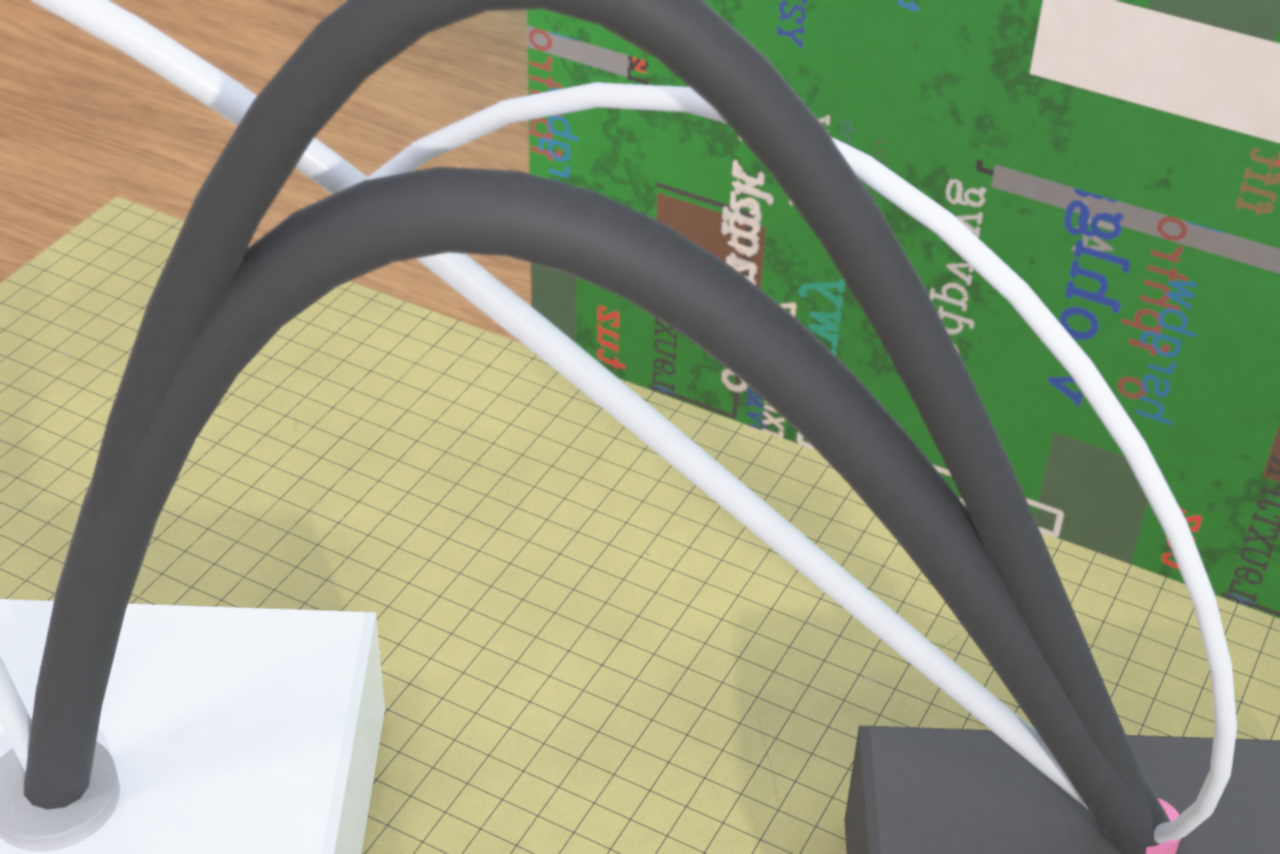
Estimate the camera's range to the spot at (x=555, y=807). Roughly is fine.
Close to 427 millimetres.
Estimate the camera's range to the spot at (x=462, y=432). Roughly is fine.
Close to 521 millimetres.
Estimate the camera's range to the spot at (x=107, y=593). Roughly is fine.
Close to 327 millimetres.
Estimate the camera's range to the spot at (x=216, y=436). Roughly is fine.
Close to 518 millimetres.
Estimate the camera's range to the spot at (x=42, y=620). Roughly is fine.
Close to 417 millimetres.
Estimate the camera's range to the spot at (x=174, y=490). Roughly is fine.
Close to 501 millimetres.
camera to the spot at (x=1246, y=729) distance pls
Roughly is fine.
About 449 millimetres.
